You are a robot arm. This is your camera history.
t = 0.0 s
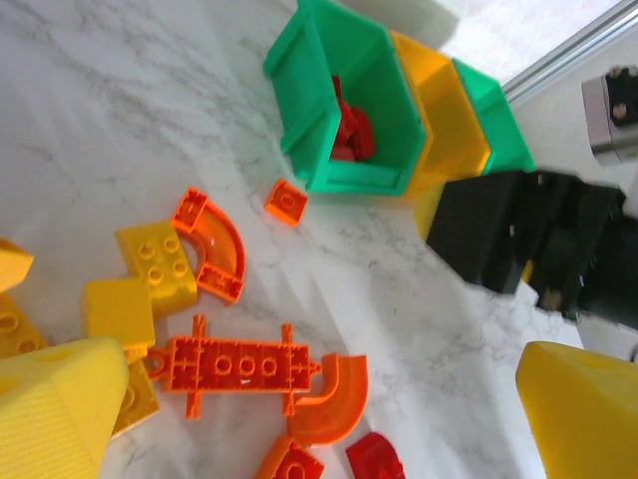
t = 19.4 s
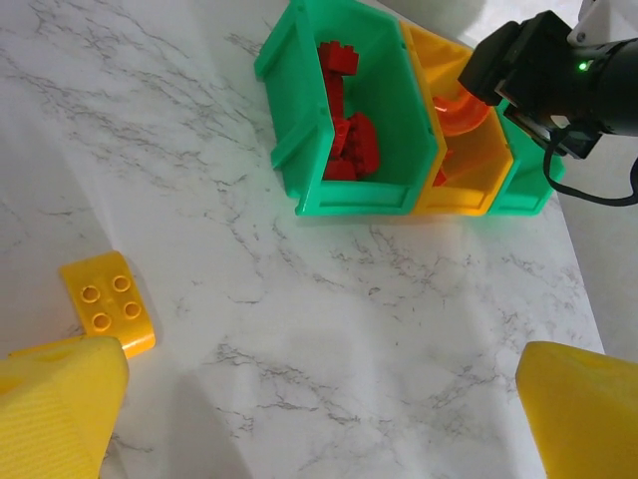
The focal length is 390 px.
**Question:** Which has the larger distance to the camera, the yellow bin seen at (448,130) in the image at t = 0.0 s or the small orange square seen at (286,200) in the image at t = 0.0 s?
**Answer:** The yellow bin sits farther back.

